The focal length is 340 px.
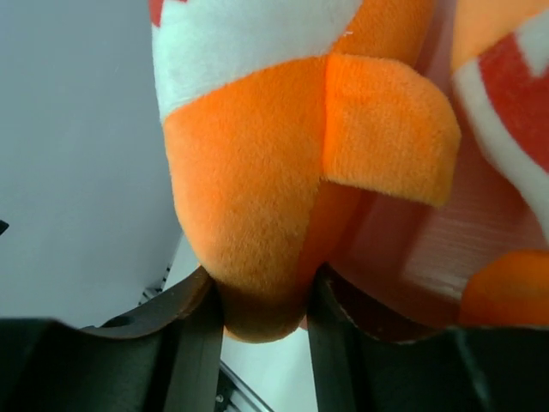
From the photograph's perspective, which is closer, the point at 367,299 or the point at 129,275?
the point at 367,299

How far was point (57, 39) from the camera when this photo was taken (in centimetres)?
63.7

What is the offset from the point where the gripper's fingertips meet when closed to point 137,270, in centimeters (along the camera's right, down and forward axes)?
(-35.7, 14.3, 73.3)

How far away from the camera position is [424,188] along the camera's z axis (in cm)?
8.4

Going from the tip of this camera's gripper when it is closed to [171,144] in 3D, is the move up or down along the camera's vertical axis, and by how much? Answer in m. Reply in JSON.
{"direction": "up", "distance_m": 0.040}

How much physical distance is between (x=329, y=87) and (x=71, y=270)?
84.9cm

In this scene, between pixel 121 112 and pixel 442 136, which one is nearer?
pixel 442 136

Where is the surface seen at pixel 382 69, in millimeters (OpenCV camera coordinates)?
(28, -37, 88)

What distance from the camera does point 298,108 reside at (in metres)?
0.095

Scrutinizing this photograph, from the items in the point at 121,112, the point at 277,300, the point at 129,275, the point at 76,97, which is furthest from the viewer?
the point at 129,275

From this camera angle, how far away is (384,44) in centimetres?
9.4

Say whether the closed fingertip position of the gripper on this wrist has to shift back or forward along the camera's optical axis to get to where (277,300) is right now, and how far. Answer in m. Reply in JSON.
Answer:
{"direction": "back", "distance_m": 0.031}

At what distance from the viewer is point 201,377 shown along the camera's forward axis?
8.5cm

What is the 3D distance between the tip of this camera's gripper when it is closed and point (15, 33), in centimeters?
72.1

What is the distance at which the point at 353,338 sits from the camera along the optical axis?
0.204 ft

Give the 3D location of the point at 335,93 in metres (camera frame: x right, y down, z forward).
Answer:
(0.017, -0.032, 0.093)

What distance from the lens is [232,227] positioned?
4.07 inches

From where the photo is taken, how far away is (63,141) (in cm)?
69.0

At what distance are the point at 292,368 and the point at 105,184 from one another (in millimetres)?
568

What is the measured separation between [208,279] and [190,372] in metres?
0.033

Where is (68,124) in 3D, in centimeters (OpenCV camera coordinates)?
(-42.5, -17.5, 68.6)

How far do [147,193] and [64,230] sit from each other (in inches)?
7.91

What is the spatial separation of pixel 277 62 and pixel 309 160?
28mm

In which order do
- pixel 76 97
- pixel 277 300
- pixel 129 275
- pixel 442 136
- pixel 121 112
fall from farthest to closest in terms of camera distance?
pixel 129 275
pixel 121 112
pixel 76 97
pixel 277 300
pixel 442 136

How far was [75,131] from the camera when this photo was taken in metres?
0.700

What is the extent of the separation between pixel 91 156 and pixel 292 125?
0.761 metres

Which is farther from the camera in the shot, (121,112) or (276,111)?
(121,112)
